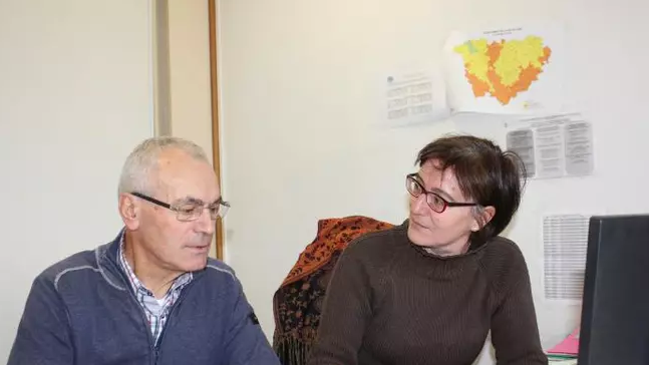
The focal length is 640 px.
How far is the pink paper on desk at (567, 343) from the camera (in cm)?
193.7
